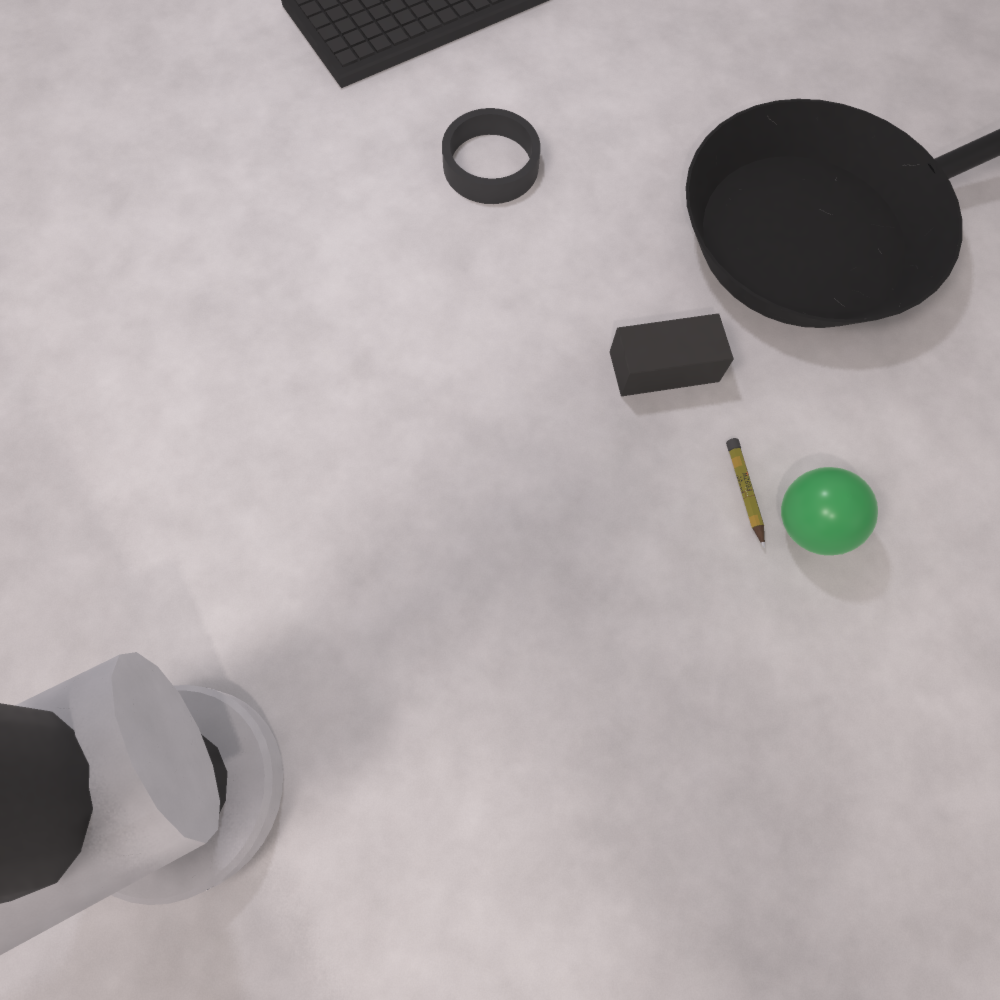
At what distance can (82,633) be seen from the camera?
0.540m

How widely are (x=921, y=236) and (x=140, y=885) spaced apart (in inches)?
31.33

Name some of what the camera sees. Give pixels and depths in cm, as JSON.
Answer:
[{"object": "box", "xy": [670, 354], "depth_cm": 58.6}, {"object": "ball", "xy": [829, 511], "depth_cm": 52.0}]

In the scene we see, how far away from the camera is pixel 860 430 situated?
612 mm

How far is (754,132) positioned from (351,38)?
40.3cm

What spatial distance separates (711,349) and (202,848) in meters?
0.511

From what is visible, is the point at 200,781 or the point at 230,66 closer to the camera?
the point at 200,781

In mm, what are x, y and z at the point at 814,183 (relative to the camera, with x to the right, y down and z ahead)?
(298, -300, 693)

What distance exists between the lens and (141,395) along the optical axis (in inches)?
23.87

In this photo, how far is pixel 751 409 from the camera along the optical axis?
0.616 m

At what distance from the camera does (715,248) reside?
66.5 centimetres

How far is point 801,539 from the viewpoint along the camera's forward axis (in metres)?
0.542

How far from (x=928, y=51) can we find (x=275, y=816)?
0.944 m

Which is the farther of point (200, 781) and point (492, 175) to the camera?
point (492, 175)

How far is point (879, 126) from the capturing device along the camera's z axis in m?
0.670

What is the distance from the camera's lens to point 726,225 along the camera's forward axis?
0.674 m

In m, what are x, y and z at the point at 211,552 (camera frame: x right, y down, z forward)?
(-0.222, 0.040, 0.563)

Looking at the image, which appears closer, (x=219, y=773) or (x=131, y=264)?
(x=219, y=773)
